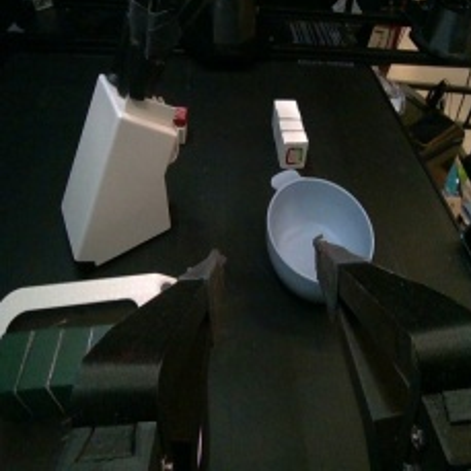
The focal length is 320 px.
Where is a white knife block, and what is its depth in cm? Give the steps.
Pixel: (116, 200)
Edges: (75, 164), (166, 189)
Size in pixels = sqrt((166 - 75)^2 + (189 - 164)^2) = 94 px
True size ≈ 10.2 cm
Distance = focal length * true size / size in pixels = 320 * 10.2 / 94 = 34.7 cm
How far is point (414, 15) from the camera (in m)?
0.803
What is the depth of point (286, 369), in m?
0.316
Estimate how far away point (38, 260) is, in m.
0.357
